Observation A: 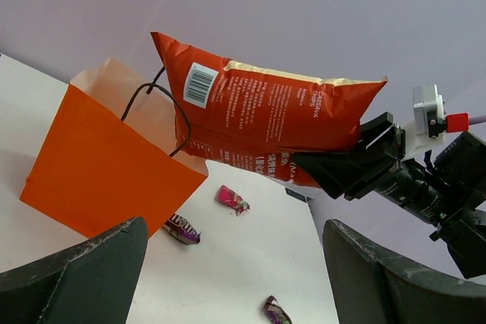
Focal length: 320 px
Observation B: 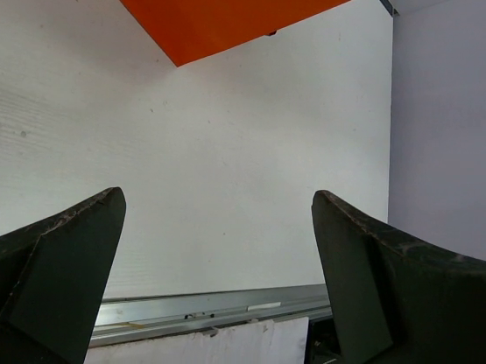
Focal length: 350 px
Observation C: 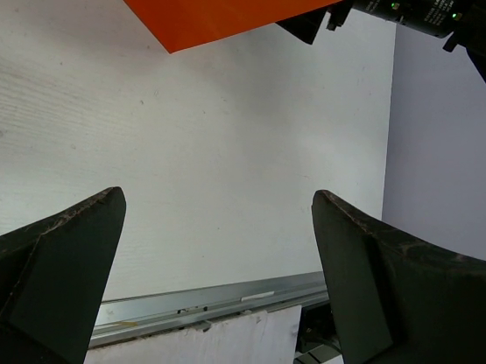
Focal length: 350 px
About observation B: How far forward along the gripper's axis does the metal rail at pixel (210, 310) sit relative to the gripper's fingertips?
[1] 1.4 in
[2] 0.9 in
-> [1]
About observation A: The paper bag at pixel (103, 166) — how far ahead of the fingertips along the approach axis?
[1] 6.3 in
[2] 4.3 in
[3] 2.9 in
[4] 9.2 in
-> [4]
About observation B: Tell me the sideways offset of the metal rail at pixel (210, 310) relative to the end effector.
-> Left by 0.7 in
